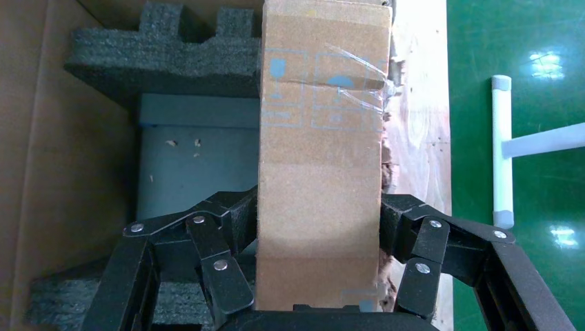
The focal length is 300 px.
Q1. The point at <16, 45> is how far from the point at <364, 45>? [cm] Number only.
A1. 31.1

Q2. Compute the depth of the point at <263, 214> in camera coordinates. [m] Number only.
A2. 0.120

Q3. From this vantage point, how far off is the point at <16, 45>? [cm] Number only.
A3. 26.1

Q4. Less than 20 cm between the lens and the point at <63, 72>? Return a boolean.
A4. False

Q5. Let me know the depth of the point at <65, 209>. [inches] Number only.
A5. 12.6

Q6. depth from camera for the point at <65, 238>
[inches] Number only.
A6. 12.6

